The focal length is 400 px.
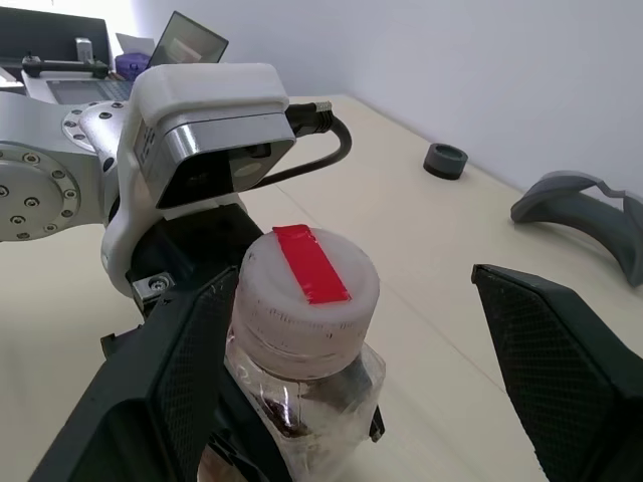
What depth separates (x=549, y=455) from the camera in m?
0.071

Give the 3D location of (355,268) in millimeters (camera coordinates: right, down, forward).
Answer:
(12, 9, 119)

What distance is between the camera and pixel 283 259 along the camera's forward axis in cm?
11.8

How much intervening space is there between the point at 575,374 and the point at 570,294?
0.017 metres

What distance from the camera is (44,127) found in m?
0.188

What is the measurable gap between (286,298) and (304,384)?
3.3 centimetres

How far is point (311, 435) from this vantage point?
123 mm

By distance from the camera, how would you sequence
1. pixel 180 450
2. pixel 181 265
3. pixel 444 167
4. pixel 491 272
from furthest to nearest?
pixel 444 167, pixel 181 265, pixel 491 272, pixel 180 450

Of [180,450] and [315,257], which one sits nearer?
[180,450]

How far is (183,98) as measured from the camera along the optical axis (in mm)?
107

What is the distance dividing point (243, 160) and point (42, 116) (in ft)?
0.439

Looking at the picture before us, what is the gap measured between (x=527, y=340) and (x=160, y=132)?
0.105 m

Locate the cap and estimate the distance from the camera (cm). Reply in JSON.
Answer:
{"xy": [306, 276], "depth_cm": 11.3}

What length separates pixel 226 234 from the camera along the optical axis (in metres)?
0.165

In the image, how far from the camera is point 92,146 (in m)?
0.191

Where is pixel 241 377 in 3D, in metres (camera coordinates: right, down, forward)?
(-0.023, 0.043, 0.123)

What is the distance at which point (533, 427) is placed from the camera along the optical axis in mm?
76
